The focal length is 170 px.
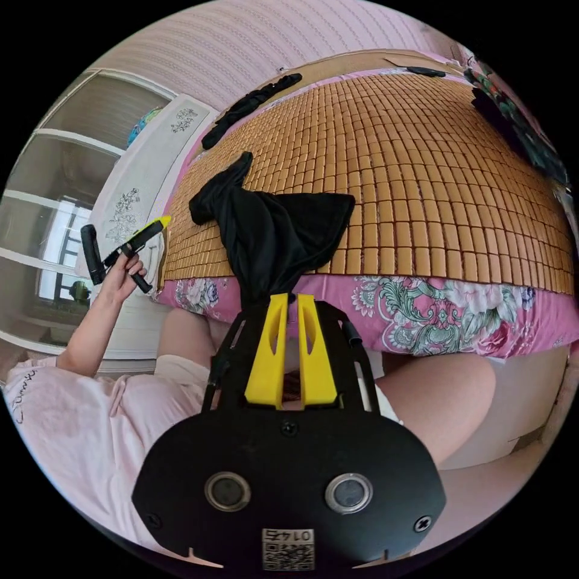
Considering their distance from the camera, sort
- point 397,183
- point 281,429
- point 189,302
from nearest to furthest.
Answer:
point 281,429
point 397,183
point 189,302

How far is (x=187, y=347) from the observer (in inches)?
15.82

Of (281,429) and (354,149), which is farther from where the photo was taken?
(354,149)

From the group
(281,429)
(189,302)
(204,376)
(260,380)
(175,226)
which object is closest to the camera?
(281,429)

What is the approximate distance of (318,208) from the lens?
0.882 feet

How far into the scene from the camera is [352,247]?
23.5cm

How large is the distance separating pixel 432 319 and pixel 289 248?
0.231m

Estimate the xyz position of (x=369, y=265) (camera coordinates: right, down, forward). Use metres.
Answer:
(0.113, -0.042, 0.218)

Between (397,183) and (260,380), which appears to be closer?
(260,380)

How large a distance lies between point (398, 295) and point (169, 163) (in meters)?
1.625

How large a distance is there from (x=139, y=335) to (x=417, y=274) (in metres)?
1.572

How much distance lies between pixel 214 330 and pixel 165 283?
35.3 cm

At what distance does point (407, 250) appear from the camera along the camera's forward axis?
189 mm

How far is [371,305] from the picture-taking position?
0.216 m

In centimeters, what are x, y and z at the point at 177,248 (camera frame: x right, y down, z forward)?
(-46.9, -19.7, 61.5)

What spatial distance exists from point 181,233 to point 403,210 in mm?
766

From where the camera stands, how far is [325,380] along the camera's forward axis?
0.064 metres

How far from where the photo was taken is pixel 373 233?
0.219 meters

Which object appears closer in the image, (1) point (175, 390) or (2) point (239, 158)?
(1) point (175, 390)

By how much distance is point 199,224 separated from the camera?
497 mm

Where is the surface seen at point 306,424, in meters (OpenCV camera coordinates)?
(0.006, 0.041, 0.045)

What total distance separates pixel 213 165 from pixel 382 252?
82.7 cm

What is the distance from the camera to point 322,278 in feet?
0.852
